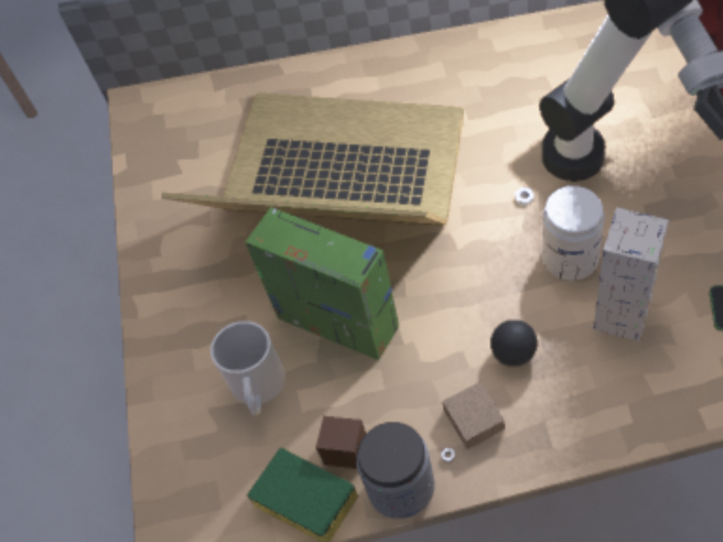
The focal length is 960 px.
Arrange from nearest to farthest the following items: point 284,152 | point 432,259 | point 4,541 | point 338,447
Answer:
1. point 338,447
2. point 432,259
3. point 284,152
4. point 4,541

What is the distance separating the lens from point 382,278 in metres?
1.271

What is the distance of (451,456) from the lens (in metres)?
1.273

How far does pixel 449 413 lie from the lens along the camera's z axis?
4.209 ft

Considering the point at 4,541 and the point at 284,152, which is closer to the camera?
the point at 284,152

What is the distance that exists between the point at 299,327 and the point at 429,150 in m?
0.362

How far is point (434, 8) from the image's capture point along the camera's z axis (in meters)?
1.678

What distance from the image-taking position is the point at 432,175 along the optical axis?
5.015 ft

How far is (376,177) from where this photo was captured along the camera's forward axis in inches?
60.62

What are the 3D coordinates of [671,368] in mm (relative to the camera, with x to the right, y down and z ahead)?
(432, 138, 1301)

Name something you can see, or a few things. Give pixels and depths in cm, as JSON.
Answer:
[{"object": "ball", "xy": [513, 342], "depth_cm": 129.0}, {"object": "box", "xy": [628, 272], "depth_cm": 120.1}, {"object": "laptop", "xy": [342, 160], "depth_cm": 156.7}]

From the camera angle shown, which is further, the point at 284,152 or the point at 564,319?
the point at 284,152

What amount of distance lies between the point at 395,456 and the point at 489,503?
0.551ft

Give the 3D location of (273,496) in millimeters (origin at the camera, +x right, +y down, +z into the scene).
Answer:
(-108, 283, 1248)

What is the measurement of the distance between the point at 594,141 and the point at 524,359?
0.409 metres

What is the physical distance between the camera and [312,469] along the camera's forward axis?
125.9 centimetres

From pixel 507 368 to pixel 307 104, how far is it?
0.590 meters

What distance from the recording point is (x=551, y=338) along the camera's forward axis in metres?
1.355
